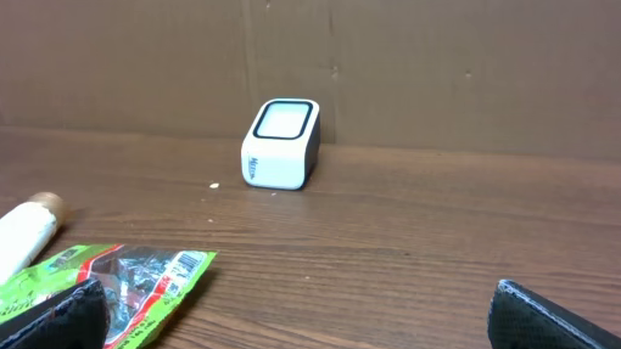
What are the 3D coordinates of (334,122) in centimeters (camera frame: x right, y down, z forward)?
(3.9, -8.8, 65.9)

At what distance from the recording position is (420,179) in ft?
1.775

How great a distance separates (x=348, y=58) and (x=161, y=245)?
0.381 metres

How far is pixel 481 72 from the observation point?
1.849 ft

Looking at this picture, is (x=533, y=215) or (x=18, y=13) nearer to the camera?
(x=533, y=215)

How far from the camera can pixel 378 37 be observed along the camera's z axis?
580 millimetres

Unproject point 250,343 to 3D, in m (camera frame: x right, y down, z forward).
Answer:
(-0.048, 0.134, 0.317)

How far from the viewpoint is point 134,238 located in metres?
0.453

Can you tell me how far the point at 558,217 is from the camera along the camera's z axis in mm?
448

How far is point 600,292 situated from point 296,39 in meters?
0.493

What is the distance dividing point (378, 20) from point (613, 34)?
0.296m

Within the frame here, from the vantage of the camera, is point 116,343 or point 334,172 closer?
point 116,343

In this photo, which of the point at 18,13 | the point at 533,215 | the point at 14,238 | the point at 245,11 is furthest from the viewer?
the point at 18,13

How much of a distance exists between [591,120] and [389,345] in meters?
0.455

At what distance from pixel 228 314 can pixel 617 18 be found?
0.571 metres

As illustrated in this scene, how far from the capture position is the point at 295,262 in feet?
1.325

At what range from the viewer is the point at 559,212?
0.458 meters

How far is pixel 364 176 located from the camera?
1.828ft

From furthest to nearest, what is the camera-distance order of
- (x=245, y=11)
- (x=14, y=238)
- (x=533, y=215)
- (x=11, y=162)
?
(x=11, y=162) > (x=245, y=11) > (x=533, y=215) > (x=14, y=238)

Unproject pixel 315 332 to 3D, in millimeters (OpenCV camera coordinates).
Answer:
(4, 127, 324)

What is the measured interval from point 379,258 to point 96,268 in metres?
0.267

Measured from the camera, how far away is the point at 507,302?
0.090 meters

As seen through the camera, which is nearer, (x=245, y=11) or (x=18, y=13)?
(x=245, y=11)
